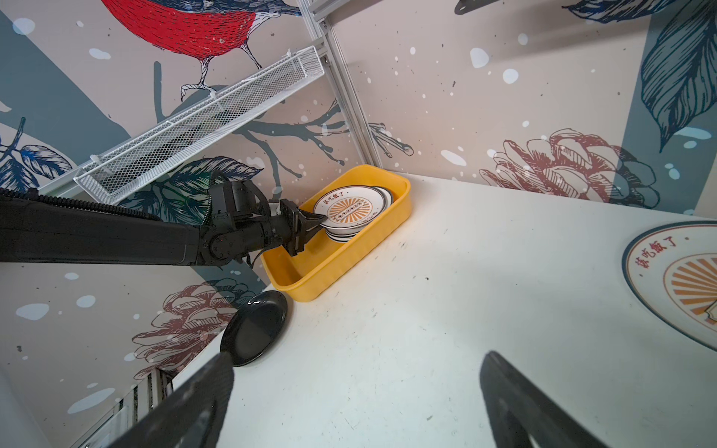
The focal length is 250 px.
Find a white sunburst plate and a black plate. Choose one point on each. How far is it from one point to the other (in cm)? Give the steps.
White sunburst plate: at (352, 206), depth ≈ 62.4 cm
Black plate: at (255, 327), depth ≈ 51.6 cm
Gap across the image ≈ 31.0 cm
Depth gap = 62.4 − 51.6 = 10.8 cm
Total distance = √(gap across the image² + depth gap²) = √(31.0² + 10.8²) = 32.8 cm
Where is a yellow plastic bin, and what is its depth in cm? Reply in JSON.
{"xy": [310, 282], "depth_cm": 47.4}
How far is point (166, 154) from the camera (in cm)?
45.2
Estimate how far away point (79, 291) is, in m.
0.450
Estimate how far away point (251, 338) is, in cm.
50.0
